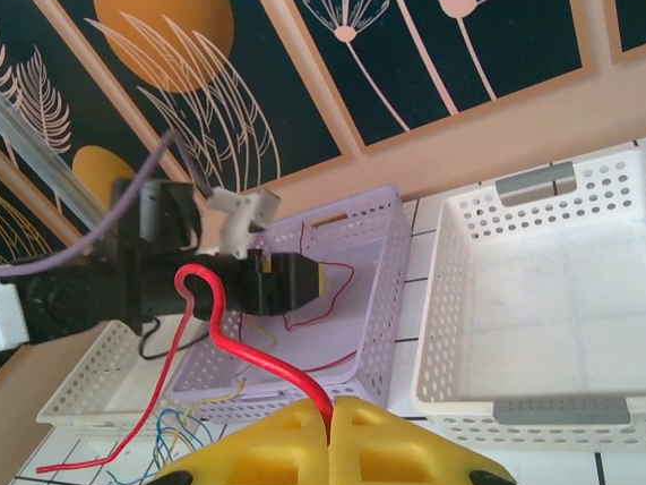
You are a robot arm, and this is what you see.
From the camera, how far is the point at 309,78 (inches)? Its depth is about 26.6in.
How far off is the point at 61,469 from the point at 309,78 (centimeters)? It comes to 68.4cm.
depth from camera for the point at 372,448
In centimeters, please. Its depth is about 7.0cm.
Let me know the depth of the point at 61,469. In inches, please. I'd estimate 25.1in.
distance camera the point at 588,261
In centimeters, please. Maybe 46.9cm.
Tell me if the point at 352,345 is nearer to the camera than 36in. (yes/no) yes
